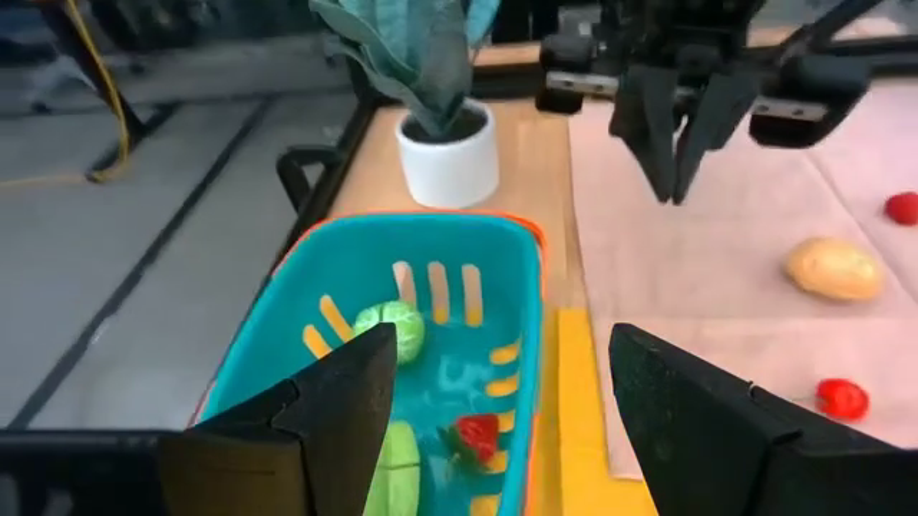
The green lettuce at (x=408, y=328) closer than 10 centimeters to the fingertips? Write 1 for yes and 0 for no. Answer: 0
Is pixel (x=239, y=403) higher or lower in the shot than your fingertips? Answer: lower
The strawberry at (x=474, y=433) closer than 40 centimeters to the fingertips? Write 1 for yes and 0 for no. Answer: 1
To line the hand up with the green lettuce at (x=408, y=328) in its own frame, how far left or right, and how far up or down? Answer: 4.9 centimeters to the left, 9.8 centimeters down
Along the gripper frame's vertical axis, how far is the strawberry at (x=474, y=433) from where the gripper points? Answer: 14.1 centimeters down
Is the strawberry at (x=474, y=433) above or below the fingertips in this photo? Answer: below
